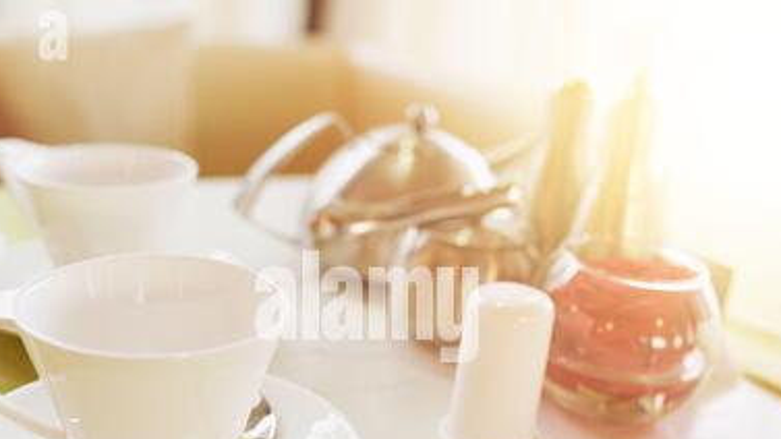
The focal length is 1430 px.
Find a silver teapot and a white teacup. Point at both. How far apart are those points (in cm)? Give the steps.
Silver teapot: pixel (382, 187), depth: about 78.1 cm
White teacup: pixel (133, 367), depth: about 46.3 cm
Gap in the image plane: about 12.3 cm
Depth gap = 78.1 - 46.3 = 31.8 cm
Total distance = sqrt(gap in the image plane^2 + depth gap^2) = sqrt(12.3^2 + 31.8^2) = 34.1 cm
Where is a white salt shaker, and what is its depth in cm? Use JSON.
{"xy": [500, 375], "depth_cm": 57.3}
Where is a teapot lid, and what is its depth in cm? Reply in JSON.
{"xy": [398, 164], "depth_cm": 78.8}
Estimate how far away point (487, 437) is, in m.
0.58
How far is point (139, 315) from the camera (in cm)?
54.5
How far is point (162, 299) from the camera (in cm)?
54.2
